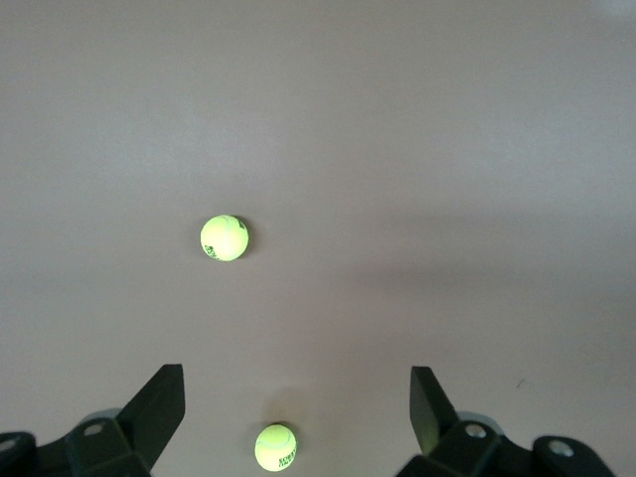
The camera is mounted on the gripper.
Say whether pixel [225, 221] is located less than 0.2 m from the camera that shot this.
A. Yes B. No

B

Give the depth of pixel [222, 117] relative to the camera.
A. 0.157 m B. 0.083 m C. 0.300 m D. 0.573 m

D

Tell me which of pixel [155, 269] and pixel [88, 458] sits nearer to the lens.
A. pixel [88, 458] B. pixel [155, 269]

A

please estimate depth for pixel [606, 135]
A. 0.584 m B. 0.335 m C. 1.773 m D. 1.018 m

A

Camera distance of pixel [70, 297]?
A. 0.616 m B. 1.125 m C. 0.337 m D. 2.055 m

A

Please estimate how far pixel [155, 269] lies from pixel [70, 297].
A. 0.149 m B. 0.289 m

A

